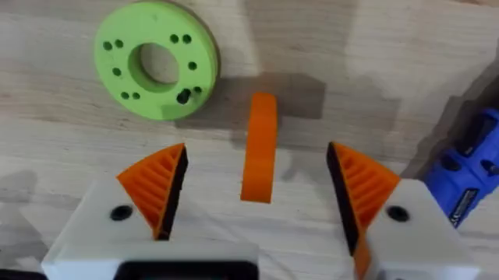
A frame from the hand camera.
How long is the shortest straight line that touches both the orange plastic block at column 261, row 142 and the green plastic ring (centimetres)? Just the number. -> 3
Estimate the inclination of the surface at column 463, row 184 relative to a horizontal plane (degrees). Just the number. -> 19
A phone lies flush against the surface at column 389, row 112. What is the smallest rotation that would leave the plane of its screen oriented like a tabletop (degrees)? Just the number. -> 0
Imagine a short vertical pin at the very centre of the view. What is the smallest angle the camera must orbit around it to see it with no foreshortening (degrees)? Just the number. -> 58
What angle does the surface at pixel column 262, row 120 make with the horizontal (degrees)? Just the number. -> 75
